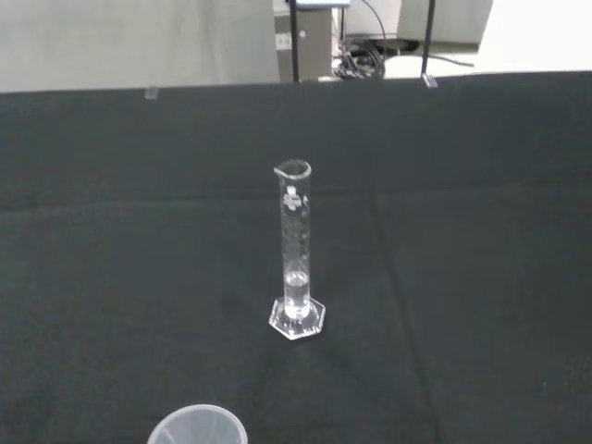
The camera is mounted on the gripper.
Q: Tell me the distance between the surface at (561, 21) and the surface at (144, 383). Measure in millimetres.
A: roughly 1780 millimetres
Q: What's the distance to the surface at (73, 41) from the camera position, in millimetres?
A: Roughly 1933 millimetres from the viewpoint.
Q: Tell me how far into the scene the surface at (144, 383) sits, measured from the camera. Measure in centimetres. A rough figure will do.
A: Depth: 55 centimetres.
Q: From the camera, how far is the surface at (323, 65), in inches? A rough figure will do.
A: 97 inches or so.
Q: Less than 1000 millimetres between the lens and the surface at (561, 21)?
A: nope
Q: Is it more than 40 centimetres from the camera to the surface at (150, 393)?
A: yep
